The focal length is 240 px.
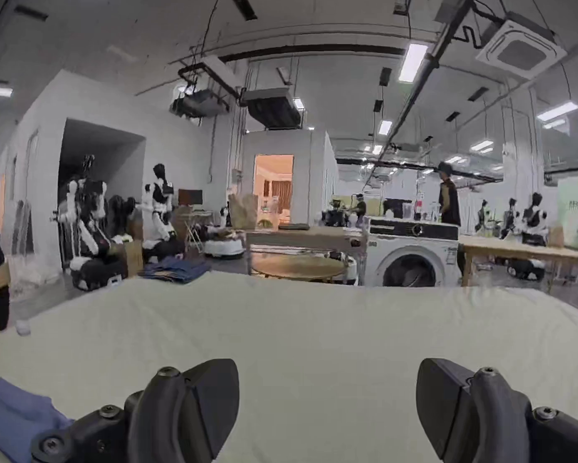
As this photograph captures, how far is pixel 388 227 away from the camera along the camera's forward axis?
128.7cm

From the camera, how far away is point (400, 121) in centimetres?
583.7

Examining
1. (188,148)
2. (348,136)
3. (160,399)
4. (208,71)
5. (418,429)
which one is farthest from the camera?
(348,136)

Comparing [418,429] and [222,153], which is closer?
[418,429]

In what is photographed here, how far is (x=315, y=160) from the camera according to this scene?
20.334 ft

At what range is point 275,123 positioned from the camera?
5.872m

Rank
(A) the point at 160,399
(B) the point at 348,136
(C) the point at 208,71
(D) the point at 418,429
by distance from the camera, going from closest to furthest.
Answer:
(A) the point at 160,399 < (D) the point at 418,429 < (C) the point at 208,71 < (B) the point at 348,136

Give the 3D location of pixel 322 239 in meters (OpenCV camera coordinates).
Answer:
(0.214, 0.049, 1.510)

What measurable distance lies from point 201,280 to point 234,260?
299.1 centimetres

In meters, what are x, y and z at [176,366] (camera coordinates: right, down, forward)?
(-0.225, 0.248, 0.378)

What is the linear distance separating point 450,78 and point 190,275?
7798 millimetres

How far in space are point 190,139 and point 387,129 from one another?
5.551 metres

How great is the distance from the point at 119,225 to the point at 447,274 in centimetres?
478.5

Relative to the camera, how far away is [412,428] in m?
0.226

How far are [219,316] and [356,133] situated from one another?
8.773 meters

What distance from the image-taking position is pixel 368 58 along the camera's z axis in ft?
16.566

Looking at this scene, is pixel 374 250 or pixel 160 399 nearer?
pixel 160 399

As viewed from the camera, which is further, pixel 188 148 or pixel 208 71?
pixel 188 148

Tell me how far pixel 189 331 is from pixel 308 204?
594.0 centimetres

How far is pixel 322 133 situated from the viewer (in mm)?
6123

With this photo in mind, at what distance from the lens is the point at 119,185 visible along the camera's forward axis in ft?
14.193

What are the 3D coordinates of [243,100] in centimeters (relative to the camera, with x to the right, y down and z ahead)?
(-112.0, -300.3, 494.0)

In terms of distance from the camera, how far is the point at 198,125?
18.922ft
